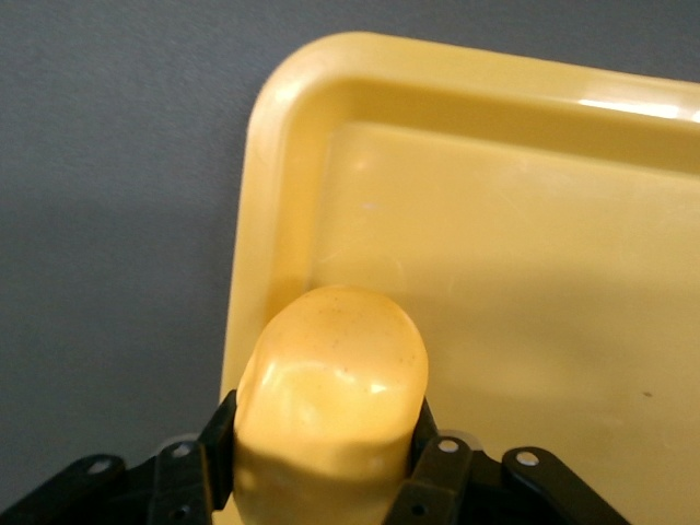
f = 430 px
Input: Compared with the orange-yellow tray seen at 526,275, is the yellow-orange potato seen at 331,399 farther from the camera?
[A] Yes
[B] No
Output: [B] No
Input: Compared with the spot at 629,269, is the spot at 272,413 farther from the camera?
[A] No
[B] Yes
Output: [A] No
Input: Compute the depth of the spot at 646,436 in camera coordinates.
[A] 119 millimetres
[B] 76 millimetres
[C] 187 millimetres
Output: [C] 187 millimetres
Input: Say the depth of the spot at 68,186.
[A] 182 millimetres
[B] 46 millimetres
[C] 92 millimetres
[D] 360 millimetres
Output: [A] 182 millimetres
